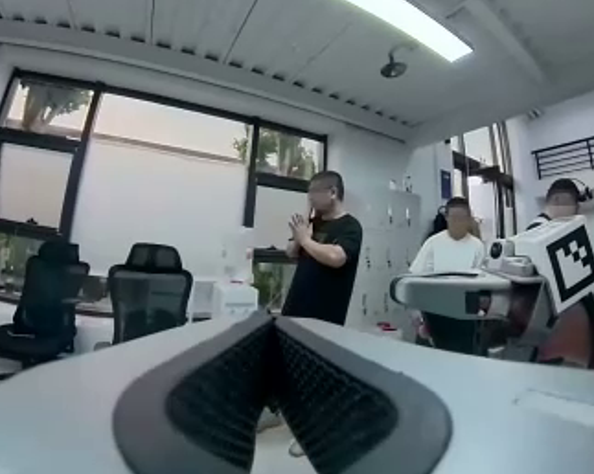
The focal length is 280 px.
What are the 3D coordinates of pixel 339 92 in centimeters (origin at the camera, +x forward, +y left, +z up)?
(288.8, -51.8, 164.4)

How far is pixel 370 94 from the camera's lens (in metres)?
2.879

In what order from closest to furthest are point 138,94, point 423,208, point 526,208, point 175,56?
point 175,56, point 138,94, point 423,208, point 526,208

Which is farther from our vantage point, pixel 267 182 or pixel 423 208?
pixel 423 208

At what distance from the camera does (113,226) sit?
2.292 metres

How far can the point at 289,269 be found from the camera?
3.251 m

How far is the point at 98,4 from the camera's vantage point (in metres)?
1.365

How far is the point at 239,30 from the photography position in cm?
186.4

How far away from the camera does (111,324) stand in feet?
6.958

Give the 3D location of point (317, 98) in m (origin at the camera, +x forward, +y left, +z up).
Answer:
(2.891, -0.255, 1.574)

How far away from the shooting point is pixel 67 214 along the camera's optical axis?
79.68 inches

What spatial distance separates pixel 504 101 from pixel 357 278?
257.3cm

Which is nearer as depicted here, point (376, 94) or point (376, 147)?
point (376, 94)

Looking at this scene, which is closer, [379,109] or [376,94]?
[376,94]

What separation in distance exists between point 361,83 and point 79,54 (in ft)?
9.532

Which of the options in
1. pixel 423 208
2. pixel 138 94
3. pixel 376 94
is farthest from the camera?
pixel 423 208

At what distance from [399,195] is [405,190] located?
16.7 centimetres

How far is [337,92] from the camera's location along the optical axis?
288.9 centimetres

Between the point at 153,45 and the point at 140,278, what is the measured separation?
6.958ft

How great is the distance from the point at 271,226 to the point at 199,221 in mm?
809

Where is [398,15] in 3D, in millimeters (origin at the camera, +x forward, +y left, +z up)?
(1258, -635, 1263)

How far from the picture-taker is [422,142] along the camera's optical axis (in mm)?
3575

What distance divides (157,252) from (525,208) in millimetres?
8323
